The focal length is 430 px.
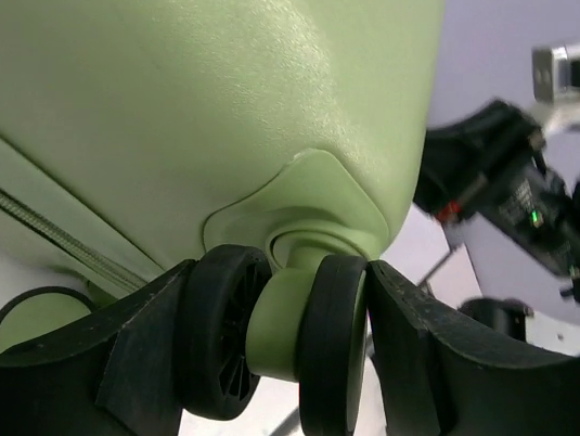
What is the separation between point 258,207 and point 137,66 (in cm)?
6.5

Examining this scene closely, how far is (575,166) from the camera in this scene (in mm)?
662

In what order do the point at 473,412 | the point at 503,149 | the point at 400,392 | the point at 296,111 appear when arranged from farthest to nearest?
the point at 503,149
the point at 296,111
the point at 400,392
the point at 473,412

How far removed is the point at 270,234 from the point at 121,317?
3.48 inches

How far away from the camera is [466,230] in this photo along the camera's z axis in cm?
80.1

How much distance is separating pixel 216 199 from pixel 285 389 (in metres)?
0.28

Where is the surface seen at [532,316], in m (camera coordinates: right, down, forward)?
(0.280, 0.113, 0.478)

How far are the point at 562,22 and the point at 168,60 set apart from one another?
27.61 inches

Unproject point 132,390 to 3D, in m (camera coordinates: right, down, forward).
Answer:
(-0.033, 0.037, 0.090)

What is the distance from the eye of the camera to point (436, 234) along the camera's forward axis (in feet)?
2.29

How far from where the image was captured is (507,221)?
0.31 meters

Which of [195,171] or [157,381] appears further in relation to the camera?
[195,171]

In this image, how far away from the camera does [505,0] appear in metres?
0.66

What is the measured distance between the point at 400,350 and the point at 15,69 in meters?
0.15

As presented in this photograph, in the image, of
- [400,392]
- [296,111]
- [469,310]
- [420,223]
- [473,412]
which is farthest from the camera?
[420,223]

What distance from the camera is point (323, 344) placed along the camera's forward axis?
0.11 meters

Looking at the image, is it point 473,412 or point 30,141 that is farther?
point 30,141

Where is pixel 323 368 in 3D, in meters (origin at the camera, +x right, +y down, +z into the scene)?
(0.009, 0.040, 0.112)

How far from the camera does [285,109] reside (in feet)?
0.48

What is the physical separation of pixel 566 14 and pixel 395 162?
0.64 m

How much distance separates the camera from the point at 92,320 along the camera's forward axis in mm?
93

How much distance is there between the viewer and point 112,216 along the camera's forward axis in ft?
0.62

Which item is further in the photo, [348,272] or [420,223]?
[420,223]
